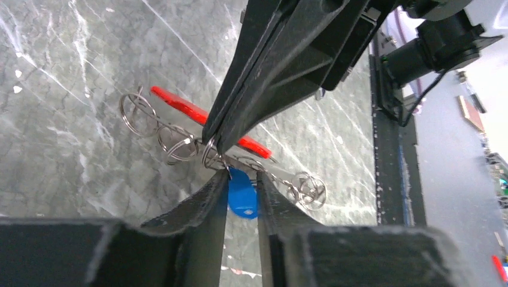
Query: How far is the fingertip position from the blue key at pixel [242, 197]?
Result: Around 0.016 m, I'd say.
